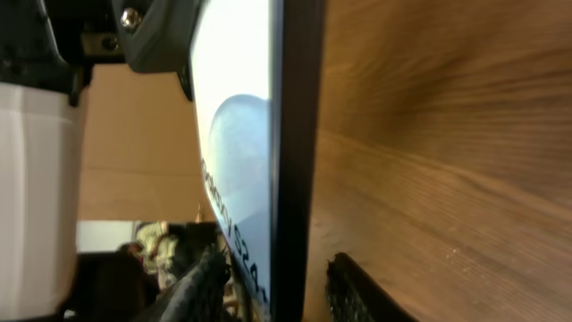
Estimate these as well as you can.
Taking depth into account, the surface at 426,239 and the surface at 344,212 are 148 mm apart.
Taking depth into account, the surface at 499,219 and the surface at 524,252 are 32 mm apart.
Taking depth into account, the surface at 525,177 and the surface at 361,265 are 238 mm apart.
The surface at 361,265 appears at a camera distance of 421 mm.
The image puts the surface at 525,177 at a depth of 255 mm.
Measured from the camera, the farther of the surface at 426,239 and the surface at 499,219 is the surface at 426,239.
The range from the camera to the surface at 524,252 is 251 mm.
